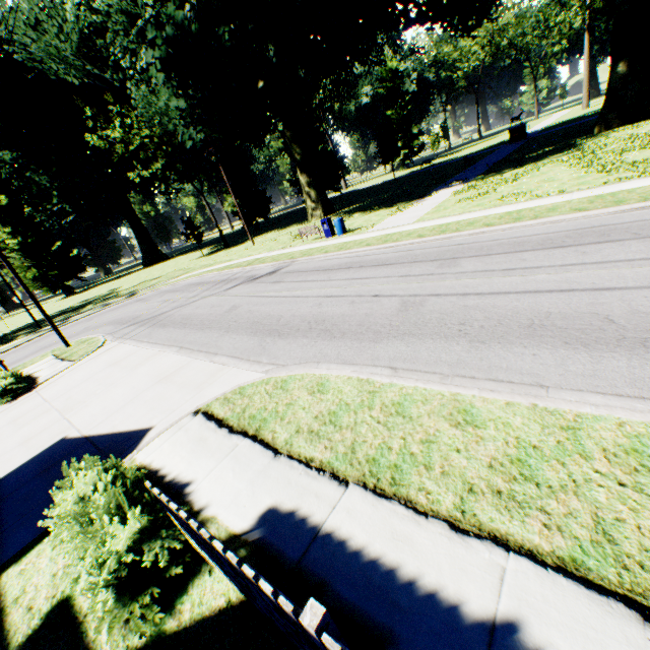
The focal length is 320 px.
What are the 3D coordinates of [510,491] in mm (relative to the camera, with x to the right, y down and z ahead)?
(1909, 1710, 3348)

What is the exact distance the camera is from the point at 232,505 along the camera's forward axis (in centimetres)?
435

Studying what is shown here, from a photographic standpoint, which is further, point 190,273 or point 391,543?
point 190,273

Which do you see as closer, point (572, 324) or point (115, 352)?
point (572, 324)

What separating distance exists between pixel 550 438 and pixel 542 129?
57.3 metres

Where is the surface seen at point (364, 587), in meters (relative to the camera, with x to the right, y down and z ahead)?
(0.36, 2.43, 3.01)

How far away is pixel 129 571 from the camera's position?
3723mm

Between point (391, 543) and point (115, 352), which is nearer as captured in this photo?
point (391, 543)

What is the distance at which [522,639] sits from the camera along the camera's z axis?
2.39m

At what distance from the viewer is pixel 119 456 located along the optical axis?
21.1 feet

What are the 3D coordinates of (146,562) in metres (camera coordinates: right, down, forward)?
(-1.93, 2.57, 3.52)

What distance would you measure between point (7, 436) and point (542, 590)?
1267 cm

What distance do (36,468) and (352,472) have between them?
736 centimetres

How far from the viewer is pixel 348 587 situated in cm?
305

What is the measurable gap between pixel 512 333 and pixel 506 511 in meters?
3.56

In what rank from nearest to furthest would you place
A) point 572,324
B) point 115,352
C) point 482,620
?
point 482,620, point 572,324, point 115,352

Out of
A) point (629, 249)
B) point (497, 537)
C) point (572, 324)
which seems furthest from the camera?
point (629, 249)

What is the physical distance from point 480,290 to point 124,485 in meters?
8.00

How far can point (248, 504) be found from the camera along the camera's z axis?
4281mm

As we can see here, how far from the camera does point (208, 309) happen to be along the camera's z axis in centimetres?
1486

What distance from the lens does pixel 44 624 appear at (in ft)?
12.5

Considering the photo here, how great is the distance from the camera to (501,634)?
245 centimetres

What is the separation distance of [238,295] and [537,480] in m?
14.1
